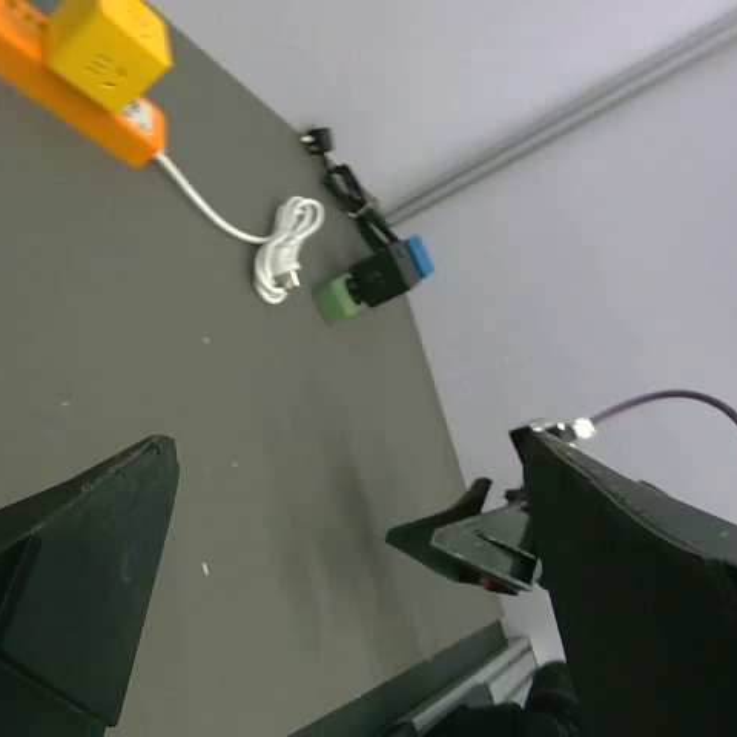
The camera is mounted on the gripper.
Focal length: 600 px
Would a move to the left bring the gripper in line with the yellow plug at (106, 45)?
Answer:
yes
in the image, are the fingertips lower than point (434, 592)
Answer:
no
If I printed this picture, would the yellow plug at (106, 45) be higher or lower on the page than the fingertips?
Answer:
higher
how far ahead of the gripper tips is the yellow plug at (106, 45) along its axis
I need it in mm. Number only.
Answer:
339
